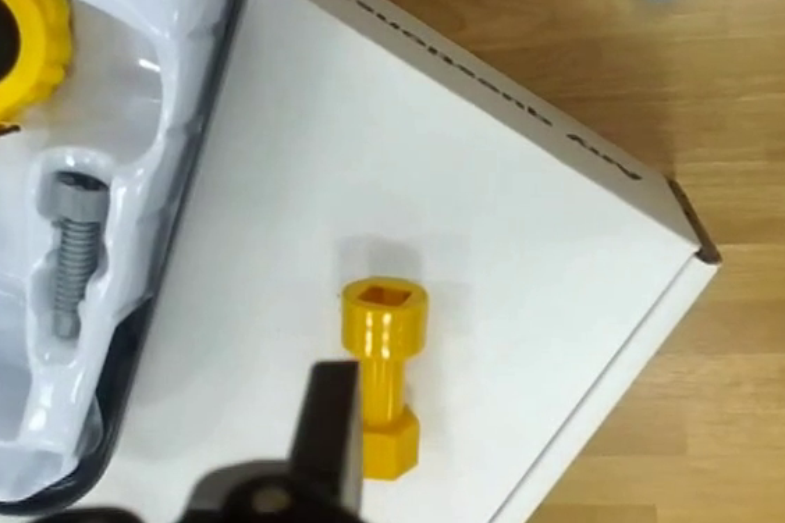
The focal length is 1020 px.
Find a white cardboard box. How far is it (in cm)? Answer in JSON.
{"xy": [393, 166], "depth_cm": 34.6}
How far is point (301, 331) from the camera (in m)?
0.373
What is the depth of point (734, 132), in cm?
44.1
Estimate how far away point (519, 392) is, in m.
0.377
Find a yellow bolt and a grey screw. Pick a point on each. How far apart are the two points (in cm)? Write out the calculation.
Yellow bolt: at (380, 302), depth ~ 35.8 cm
Grey screw: at (78, 194), depth ~ 29.5 cm
Gap across the image ~ 8.9 cm
Depth gap = 35.8 - 29.5 = 6.3 cm
Distance = sqrt(gap across the image**2 + depth gap**2) = sqrt(8.9**2 + 6.3**2) = 10.9 cm
